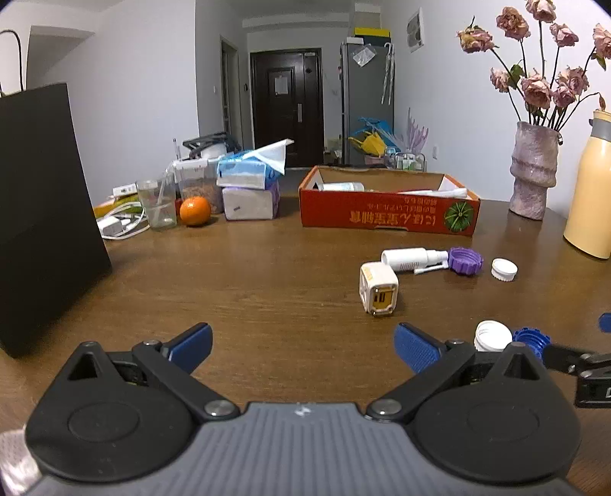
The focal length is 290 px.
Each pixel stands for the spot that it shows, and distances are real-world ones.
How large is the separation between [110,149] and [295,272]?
3223mm

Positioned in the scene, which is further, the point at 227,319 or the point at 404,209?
the point at 404,209

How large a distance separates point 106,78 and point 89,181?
4.091ft

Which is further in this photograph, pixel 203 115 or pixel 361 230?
pixel 203 115

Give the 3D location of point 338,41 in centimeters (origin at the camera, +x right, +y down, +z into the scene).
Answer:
(56.0, -346.8, 367.9)

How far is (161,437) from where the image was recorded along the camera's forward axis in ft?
0.15

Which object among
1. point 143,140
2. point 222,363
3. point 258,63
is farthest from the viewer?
point 258,63

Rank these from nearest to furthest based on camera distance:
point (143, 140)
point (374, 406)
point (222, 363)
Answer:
1. point (374, 406)
2. point (222, 363)
3. point (143, 140)

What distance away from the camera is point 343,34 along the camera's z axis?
3.60 metres

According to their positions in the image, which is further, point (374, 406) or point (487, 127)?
point (487, 127)

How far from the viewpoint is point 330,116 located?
4.33m

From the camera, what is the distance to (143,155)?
2.54m

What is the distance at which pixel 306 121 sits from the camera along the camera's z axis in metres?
4.39

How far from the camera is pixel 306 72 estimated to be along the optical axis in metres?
3.99

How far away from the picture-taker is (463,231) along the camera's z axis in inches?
18.27

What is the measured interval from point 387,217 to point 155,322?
0.39m

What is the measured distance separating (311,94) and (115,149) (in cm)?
314.1

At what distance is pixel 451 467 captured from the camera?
0.04m

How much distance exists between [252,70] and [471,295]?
492.8cm

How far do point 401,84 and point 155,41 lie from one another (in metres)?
2.53

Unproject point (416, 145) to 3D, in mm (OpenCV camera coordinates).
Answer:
(936, -911, 2130)

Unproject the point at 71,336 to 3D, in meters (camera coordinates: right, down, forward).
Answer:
(-0.286, 0.101, 0.253)

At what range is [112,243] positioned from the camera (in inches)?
19.48
